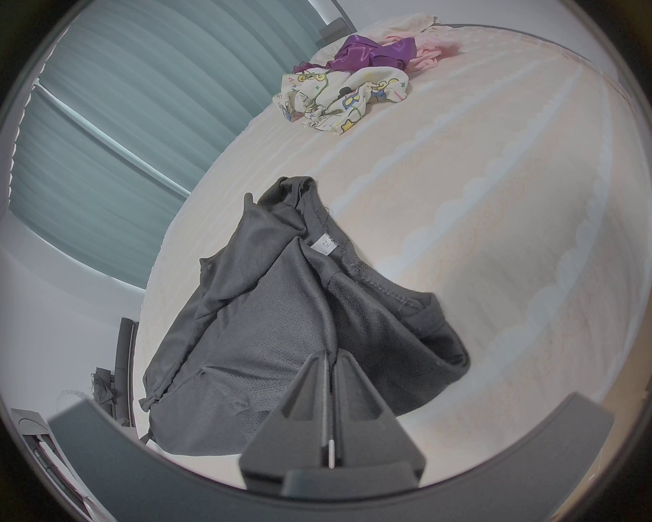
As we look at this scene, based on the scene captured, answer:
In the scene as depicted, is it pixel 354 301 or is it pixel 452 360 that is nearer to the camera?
pixel 452 360

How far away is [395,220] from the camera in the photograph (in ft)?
0.386

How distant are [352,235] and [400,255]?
4.0 cm

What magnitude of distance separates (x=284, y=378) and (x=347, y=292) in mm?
72

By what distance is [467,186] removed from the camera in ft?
0.315

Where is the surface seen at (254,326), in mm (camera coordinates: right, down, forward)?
(-56, 52, 130)

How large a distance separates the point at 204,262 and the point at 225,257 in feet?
0.205

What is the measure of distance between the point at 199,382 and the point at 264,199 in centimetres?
23.5

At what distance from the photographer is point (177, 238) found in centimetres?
59.8

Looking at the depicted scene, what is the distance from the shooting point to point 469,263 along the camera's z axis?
0.082m

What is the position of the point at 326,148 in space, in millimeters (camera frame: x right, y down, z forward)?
(2, -146, 204)

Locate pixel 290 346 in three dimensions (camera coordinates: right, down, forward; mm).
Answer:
(-23, 55, 106)

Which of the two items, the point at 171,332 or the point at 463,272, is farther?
the point at 171,332

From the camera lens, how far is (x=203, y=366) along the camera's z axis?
15.1 centimetres

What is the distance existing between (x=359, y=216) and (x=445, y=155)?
9.0 centimetres

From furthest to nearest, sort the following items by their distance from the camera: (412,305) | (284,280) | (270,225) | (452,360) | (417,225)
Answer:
(270,225)
(284,280)
(417,225)
(412,305)
(452,360)

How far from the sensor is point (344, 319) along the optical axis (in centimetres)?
10.1

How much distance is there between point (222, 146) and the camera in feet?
3.847

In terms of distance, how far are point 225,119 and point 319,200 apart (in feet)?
5.143

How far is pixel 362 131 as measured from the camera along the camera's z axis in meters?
0.181

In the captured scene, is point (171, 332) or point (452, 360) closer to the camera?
point (452, 360)

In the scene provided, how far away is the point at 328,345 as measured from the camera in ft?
0.304

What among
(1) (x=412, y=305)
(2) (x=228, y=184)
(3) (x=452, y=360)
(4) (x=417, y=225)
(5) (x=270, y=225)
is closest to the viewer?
(3) (x=452, y=360)
